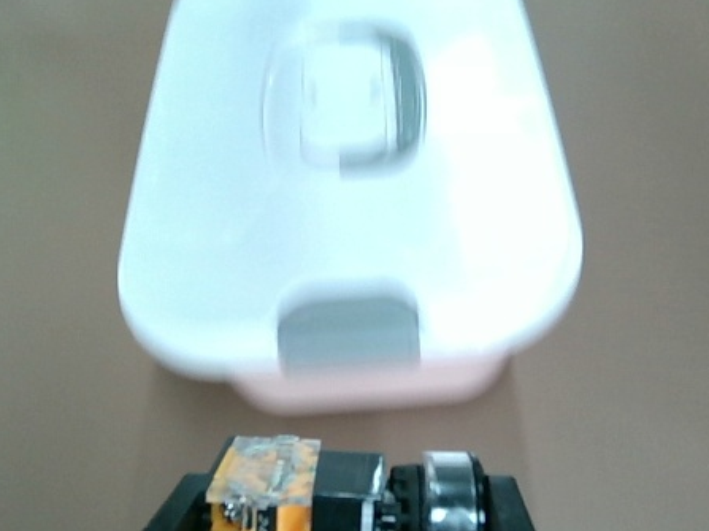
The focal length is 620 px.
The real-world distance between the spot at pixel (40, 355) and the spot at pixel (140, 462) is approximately 0.12 m.
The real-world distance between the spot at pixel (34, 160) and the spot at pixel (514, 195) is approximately 0.46 m.
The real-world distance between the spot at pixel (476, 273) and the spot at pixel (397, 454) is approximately 0.16 m.
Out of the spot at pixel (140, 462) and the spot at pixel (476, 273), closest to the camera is the spot at pixel (476, 273).
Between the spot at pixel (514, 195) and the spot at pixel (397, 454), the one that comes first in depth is the spot at pixel (514, 195).
